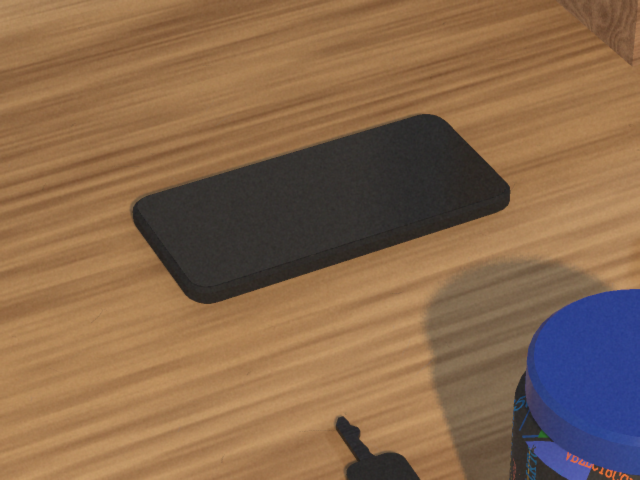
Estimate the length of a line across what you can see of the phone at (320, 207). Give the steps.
Physical span ≈ 14.3 cm
Edges: (158, 256), (483, 159)
Span in the image = √((483 − 158)² + (256 − 159)²) = 339 px
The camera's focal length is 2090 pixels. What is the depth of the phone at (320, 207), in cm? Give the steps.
Depth = focal length × physical span ÷ span in the image = 2090 × 14.3 ÷ 339 = 88.2 cm
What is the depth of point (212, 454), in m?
0.73
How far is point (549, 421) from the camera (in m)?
0.61
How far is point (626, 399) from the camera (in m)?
0.61
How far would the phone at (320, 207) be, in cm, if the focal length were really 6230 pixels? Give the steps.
Depth = focal length × physical span ÷ span in the image = 6230 × 14.3 ÷ 339 = 262.8 cm
